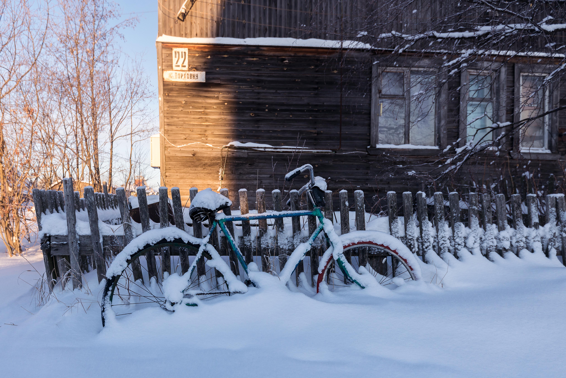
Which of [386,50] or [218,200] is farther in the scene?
[386,50]

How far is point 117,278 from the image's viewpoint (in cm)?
223

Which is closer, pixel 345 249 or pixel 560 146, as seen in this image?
pixel 345 249

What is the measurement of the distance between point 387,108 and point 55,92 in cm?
794

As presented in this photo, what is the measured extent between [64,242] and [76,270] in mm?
297

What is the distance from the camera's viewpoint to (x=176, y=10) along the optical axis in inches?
257

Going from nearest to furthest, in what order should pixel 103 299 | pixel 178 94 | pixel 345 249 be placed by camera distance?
pixel 103 299 → pixel 345 249 → pixel 178 94

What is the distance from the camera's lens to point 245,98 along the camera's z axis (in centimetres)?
675

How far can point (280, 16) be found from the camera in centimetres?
680

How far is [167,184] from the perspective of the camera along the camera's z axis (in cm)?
670

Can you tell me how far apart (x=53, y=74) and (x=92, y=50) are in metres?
1.21

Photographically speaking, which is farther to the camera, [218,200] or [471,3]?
[471,3]

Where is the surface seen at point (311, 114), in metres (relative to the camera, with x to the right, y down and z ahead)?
(0.65, -1.71, 6.87)

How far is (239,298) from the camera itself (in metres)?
2.22

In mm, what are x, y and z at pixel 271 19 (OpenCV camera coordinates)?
(-271, -3853, 6777)

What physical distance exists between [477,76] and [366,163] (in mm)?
3269

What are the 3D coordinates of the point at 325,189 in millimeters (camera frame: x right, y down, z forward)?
(358, 1, 2496)

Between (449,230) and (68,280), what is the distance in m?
3.87

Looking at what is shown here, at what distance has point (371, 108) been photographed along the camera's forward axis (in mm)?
7016

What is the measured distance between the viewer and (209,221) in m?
2.46

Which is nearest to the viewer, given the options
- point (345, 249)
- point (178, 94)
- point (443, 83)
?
point (345, 249)

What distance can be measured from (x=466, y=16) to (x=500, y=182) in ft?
11.7

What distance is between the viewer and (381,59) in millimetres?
6758
